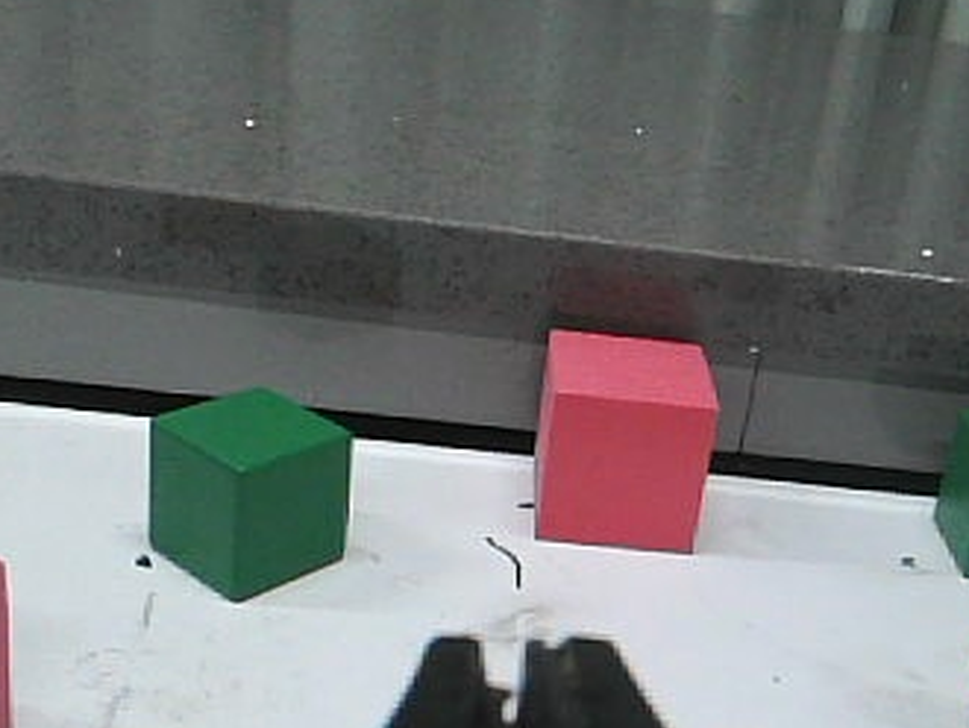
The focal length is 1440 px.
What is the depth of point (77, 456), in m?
0.54
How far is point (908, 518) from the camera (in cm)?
57.7
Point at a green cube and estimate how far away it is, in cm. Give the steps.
Location: (251, 471)
Edges: (251, 391), (251, 594)
Apparent size = 594 - 391 = 203 px
Real size: about 6.9 cm
Depth = focal length * real size / apparent size = 1440 * 6.9 / 203 = 48.9 cm
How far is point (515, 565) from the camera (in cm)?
50.7
